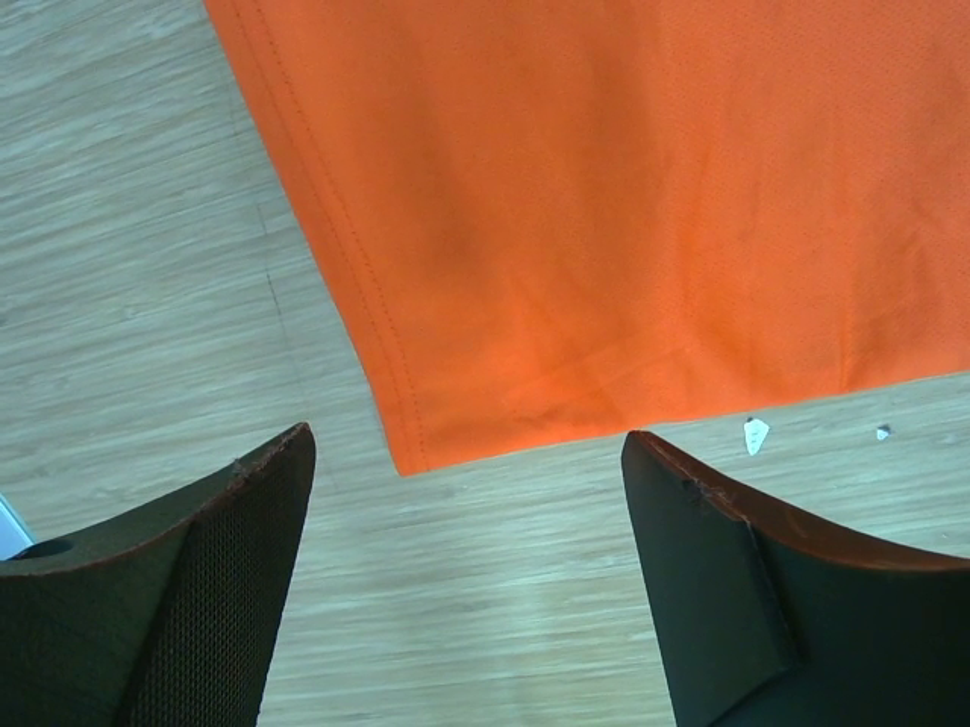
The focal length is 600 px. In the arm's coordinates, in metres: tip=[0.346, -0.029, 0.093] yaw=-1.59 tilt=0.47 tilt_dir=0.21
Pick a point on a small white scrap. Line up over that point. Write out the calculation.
Small white scrap: at (755, 430)
Spot straight below the gripper: (498, 332)
Offset right in the picture ≈ 0.100 m
Offset up in the picture ≈ -0.038 m
Picture right, in the arm's axes = (cos(yaw), sin(yaw)) = (cos(-1.59), sin(-1.59)) = (-0.019, -1.000)
Picture up, in the arm's axes = (-sin(yaw), cos(yaw)) = (1.000, -0.019)
Move = offset right × picture right + offset up × picture up = 0.100 × (-0.019, -1.000) + (-0.038) × (1.000, -0.019) = (-0.040, -0.099) m
Target = tip + move = (0.346, -0.029) + (-0.040, -0.099) = (0.306, -0.128) m
Distance to move = √((-0.040)² + (-0.099)²) = 0.107 m
Lined up to begin with (within 0.02 m)? 0.107 ≥ 0.02, so no
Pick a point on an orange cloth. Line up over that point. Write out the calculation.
Orange cloth: at (591, 218)
Spot straight below the gripper: (498, 332)
Offset right in the picture ≈ 0.030 m
Offset up in the picture ≈ 0.042 m
Picture right, in the arm's axes = (cos(yaw), sin(yaw)) = (cos(-1.59), sin(-1.59)) = (-0.019, -1.000)
Picture up, in the arm's axes = (-sin(yaw), cos(yaw)) = (1.000, -0.019)
Move = offset right × picture right + offset up × picture up = 0.030 × (-0.019, -1.000) + 0.042 × (1.000, -0.019) = (0.041, -0.031) m
Target = tip + move = (0.346, -0.029) + (0.041, -0.031) = (0.387, -0.060) m
Distance to move = √(0.041² + (-0.031)²) = 0.051 m
Lined up to begin with (within 0.02 m)? 0.051 ≥ 0.02, so no
